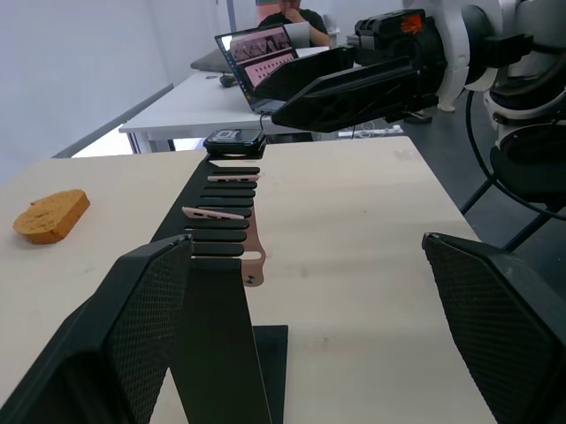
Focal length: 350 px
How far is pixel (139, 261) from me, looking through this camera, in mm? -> I'd say 74 mm.
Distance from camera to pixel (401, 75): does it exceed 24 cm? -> No.
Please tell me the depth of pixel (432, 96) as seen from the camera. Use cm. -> About 19.9 cm from the camera.
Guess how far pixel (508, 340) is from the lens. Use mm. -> Looks like 66 mm.
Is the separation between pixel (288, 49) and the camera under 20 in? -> No.
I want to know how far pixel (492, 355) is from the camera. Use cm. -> Approximately 7.2 cm.
